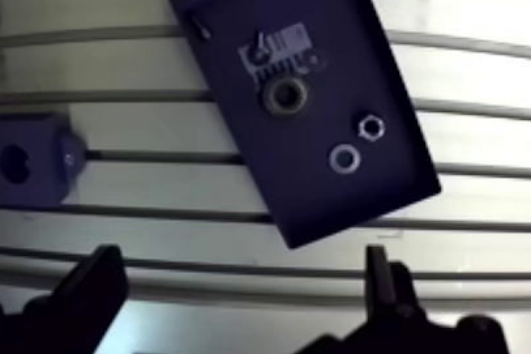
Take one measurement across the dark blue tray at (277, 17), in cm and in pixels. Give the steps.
Actual size ≈ 12.9 cm
Opposite edges: (229, 126), (390, 53)
Size in the image = √((390 − 229)² + (126 − 53)²) = 177 px
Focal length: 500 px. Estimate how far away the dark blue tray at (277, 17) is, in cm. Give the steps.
Distance from the camera = focal length × actual size ÷ size in the image = 500 × 12.9 ÷ 177 = 36.4 cm
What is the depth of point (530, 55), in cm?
36.1
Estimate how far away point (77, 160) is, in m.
0.372
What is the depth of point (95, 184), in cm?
39.1
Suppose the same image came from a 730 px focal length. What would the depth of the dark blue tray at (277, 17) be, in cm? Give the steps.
Distance from the camera = focal length × actual size ÷ size in the image = 730 × 12.9 ÷ 177 = 53.2 cm
